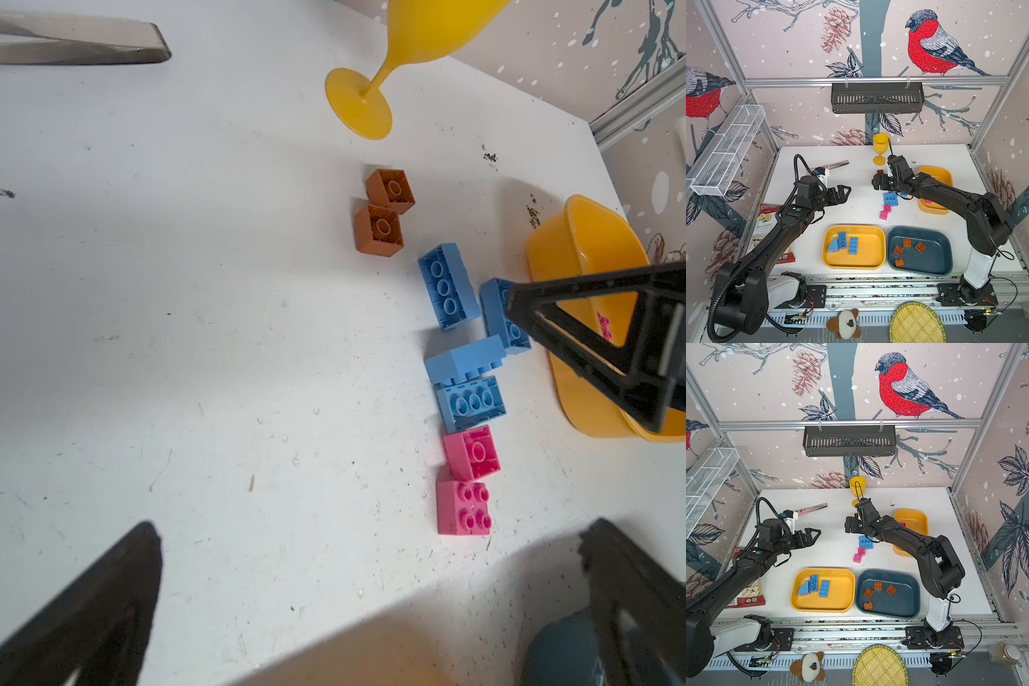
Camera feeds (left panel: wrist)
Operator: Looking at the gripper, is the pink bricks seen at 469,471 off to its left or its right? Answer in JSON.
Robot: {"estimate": "right"}
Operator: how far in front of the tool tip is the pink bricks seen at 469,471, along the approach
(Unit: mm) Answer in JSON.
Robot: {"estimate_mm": 158}
